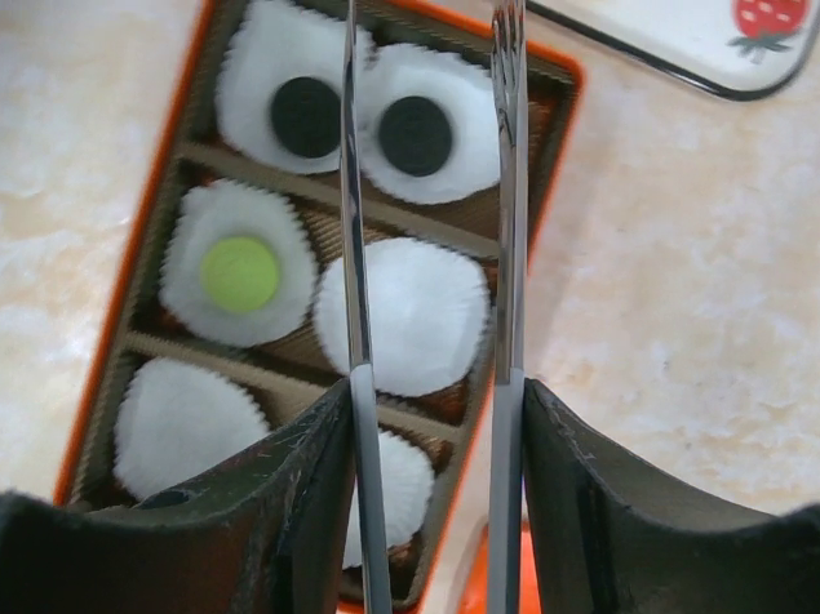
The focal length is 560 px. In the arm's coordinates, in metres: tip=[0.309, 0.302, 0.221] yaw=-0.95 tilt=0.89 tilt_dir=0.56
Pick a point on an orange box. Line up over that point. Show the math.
Orange box: at (434, 419)
Where the gripper would land: (422, 353)
Error right in the picture ≈ 0.005 m
Error up in the picture ≈ -0.037 m
Picture right, in the arm's axes = (cos(yaw), sin(yaw)) = (cos(-0.95), sin(-0.95)) = (0.582, -0.813)
Picture up, in the arm's axes = (-sin(yaw), cos(yaw)) = (0.813, 0.582)
Move = error right × picture right + error up × picture up = 0.005 × (0.582, -0.813) + (-0.037) × (0.813, 0.582) = (-0.027, -0.026) m
Goal = tip + move = (0.309, 0.302) + (-0.027, -0.026) = (0.282, 0.276) m
Length of the move = √((-0.027)² + (-0.026)²) = 0.037 m
Lined up before the move (within 0.02 m)? 0.037 ≥ 0.02, so no
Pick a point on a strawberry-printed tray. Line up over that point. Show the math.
Strawberry-printed tray: at (731, 45)
Where the gripper would land: (422, 353)
Error right in the picture ≈ 0.196 m
Error up in the picture ≈ 0.197 m
Picture right, in the arm's axes = (cos(yaw), sin(yaw)) = (cos(-0.95), sin(-0.95)) = (0.582, -0.813)
Picture up, in the arm's axes = (-sin(yaw), cos(yaw)) = (0.813, 0.582)
Move = error right × picture right + error up × picture up = 0.196 × (0.582, -0.813) + 0.197 × (0.813, 0.582) = (0.274, -0.045) m
Goal = tip + move = (0.309, 0.302) + (0.274, -0.045) = (0.583, 0.257) m
Length of the move = √(0.274² + (-0.045)²) = 0.278 m
Lined up before the move (within 0.02 m)? 0.278 ≥ 0.02, so no
